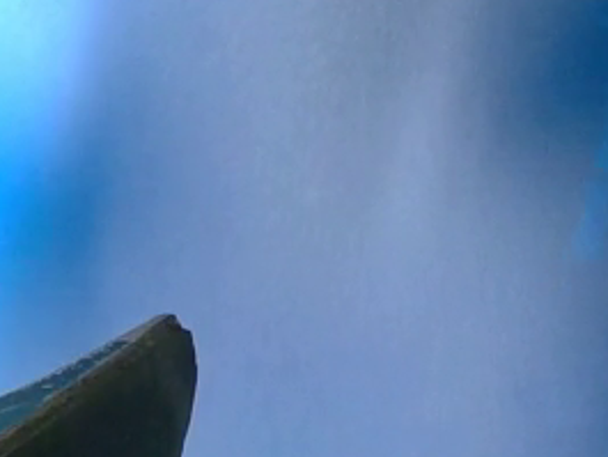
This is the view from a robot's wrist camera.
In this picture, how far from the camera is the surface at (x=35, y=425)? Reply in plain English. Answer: Close to 10 centimetres.
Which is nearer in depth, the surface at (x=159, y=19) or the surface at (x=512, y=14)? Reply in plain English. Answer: The surface at (x=512, y=14), it seems.
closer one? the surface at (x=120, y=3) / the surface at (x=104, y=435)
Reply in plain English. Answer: The surface at (x=104, y=435) is closer to the camera.
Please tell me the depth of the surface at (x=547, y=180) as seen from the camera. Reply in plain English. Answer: I'd say 23 centimetres.
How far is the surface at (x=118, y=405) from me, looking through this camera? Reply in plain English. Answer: Estimated at 12 centimetres.
